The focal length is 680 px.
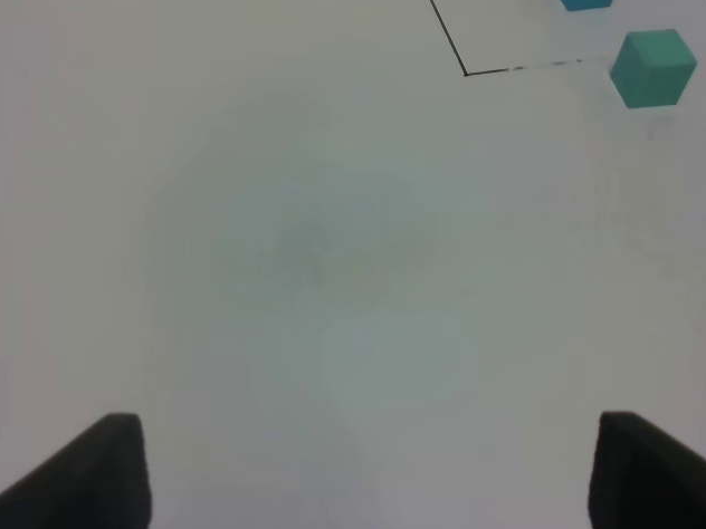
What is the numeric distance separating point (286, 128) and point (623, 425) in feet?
1.379

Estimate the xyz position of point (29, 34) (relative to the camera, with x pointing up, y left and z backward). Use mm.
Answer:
(181, 254, -541)

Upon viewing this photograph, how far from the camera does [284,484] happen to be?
343 mm

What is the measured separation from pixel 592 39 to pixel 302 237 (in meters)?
0.325

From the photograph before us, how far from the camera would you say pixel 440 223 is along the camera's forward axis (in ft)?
1.482

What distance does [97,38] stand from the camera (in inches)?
21.35

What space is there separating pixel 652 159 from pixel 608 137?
3.5 cm

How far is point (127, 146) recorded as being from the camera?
1.558 feet

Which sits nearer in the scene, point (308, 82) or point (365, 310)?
point (365, 310)

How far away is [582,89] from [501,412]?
29.4cm

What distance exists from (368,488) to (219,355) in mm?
111

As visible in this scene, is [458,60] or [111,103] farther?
[458,60]

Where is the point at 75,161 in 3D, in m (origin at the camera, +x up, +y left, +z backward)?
(0.070, 0.187, -0.464)

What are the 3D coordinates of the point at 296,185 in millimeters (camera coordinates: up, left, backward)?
(54, 39, -463)

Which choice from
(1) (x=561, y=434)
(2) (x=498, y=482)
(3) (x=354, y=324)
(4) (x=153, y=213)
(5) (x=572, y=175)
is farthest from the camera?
(5) (x=572, y=175)

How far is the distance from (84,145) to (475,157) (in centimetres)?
27.4

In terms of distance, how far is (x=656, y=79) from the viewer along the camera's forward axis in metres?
0.511

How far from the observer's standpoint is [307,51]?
54.9 cm

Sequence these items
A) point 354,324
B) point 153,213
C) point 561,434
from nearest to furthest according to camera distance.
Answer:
point 561,434
point 354,324
point 153,213

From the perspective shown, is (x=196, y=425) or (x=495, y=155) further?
(x=495, y=155)

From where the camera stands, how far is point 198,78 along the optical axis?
522 millimetres

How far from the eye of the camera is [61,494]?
0.086 m

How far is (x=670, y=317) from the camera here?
41.9cm
